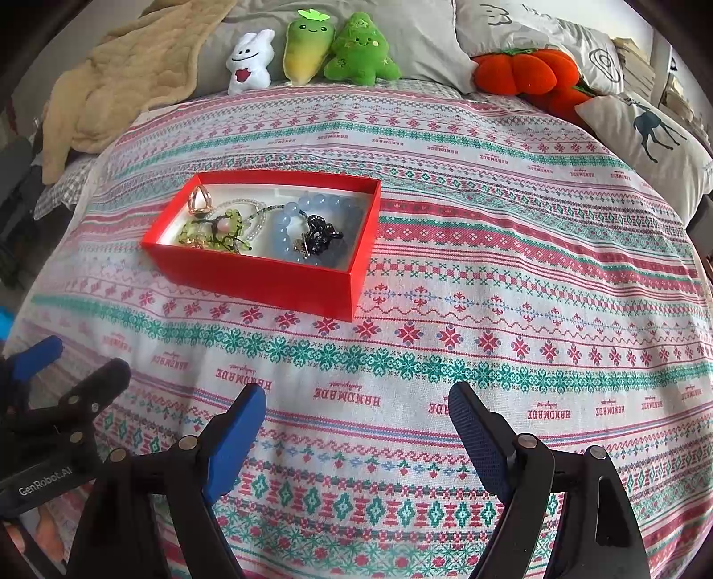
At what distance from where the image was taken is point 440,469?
0.458ft

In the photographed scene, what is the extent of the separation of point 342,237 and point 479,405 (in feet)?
0.421

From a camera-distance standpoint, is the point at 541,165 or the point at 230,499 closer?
the point at 230,499

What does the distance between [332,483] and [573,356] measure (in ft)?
0.656

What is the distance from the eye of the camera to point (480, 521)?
11.8 centimetres

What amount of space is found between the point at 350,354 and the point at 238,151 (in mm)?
315

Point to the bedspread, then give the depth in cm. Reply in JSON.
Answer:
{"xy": [490, 267], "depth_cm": 20.4}

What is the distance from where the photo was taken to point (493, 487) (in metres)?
0.064

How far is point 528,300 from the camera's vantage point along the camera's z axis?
192mm

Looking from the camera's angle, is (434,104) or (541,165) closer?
(541,165)

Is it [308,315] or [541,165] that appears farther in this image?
[541,165]

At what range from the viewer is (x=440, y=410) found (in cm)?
15.7

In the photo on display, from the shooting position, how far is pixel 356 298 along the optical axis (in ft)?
0.615

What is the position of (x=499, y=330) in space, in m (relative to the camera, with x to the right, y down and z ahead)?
(0.102, 0.013, 0.179)

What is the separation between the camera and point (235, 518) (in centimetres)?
12.1

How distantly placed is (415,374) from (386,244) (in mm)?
115

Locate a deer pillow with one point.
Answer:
(645, 138)

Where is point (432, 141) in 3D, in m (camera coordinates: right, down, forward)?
(0.099, -0.225, 0.301)

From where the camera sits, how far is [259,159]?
0.270 meters
